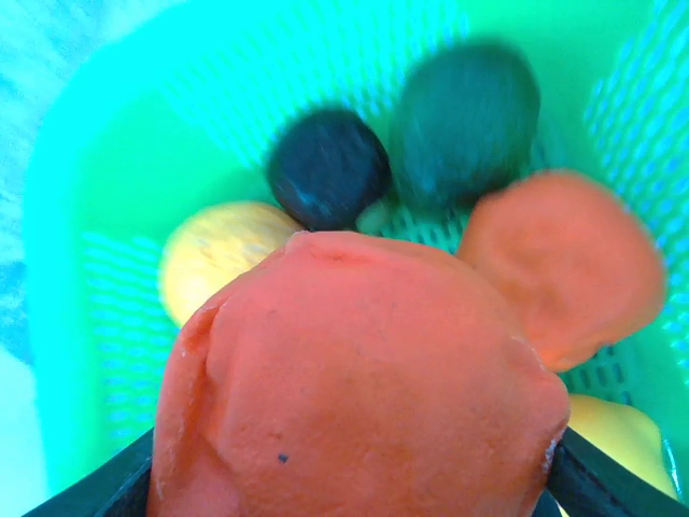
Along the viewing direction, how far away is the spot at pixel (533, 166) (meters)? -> Looks like 0.199 meters.
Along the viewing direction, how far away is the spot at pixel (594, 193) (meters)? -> Looks like 0.135 meters.
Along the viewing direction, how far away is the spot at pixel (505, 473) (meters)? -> Looks like 0.065 meters.
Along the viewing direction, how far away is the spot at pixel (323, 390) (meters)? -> Looks like 0.066 meters.
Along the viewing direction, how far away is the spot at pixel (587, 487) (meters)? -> Looks like 0.058 meters.
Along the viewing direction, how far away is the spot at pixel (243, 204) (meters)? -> Looks like 0.198 meters.
